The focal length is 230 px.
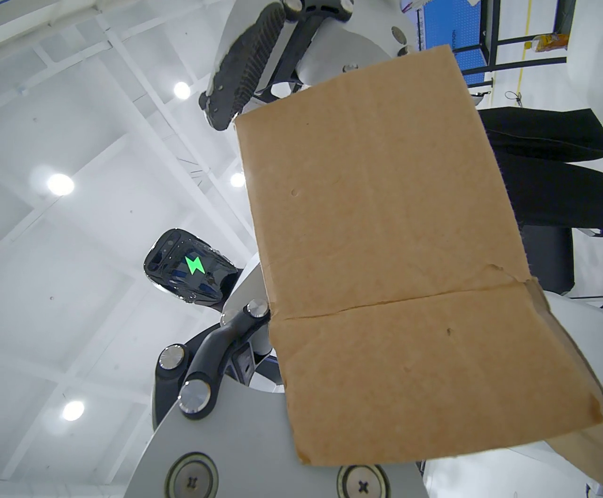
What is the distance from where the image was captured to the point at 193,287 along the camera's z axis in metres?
0.547

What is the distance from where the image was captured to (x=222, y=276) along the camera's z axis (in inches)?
22.34

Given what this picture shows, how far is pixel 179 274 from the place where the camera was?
1.782ft

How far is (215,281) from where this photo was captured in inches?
22.05

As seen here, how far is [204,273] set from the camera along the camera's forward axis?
0.555 metres

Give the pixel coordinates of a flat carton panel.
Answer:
(386, 227)
